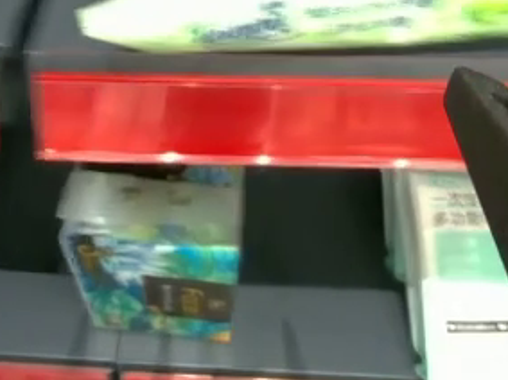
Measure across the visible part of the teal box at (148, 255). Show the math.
Real size ≈ 13.6 cm
Edge pixels: (65, 255), (239, 255)
Size in pixels = 239 - 65 = 174 px
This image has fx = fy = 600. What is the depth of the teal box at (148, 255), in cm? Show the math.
Distance = focal length × real size / size in pixels = 600 × 13.6 / 174 = 46.9 cm
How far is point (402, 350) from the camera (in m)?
0.559
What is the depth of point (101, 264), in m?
0.472
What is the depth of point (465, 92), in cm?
12.0
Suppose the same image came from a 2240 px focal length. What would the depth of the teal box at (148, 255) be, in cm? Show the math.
Distance = focal length × real size / size in pixels = 2240 × 13.6 / 174 = 175.1 cm
